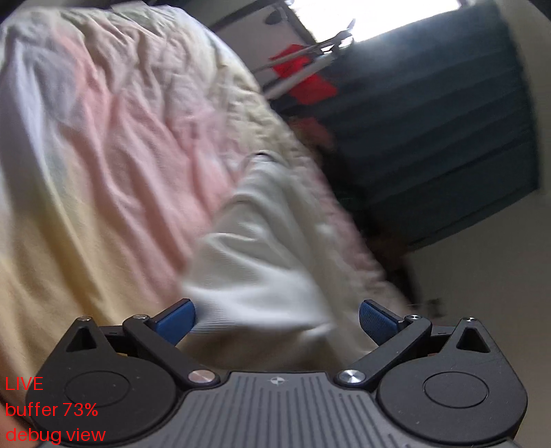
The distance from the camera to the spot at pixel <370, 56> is 1.29 m.
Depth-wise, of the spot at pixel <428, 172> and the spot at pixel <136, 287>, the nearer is the spot at pixel <136, 287>.
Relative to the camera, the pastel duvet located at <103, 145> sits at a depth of 0.18 m.
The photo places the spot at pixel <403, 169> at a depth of 1.71 m.
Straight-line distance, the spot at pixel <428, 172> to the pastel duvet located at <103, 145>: 2.03 m.
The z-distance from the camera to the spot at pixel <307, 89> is 1.19 m.
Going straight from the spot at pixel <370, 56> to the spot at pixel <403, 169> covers 0.86 m.
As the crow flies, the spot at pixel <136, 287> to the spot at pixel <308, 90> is 1.34 m.
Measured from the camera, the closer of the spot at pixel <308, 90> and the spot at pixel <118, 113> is the spot at pixel <118, 113>.
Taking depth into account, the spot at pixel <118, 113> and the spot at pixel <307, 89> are 1.24 m apart.
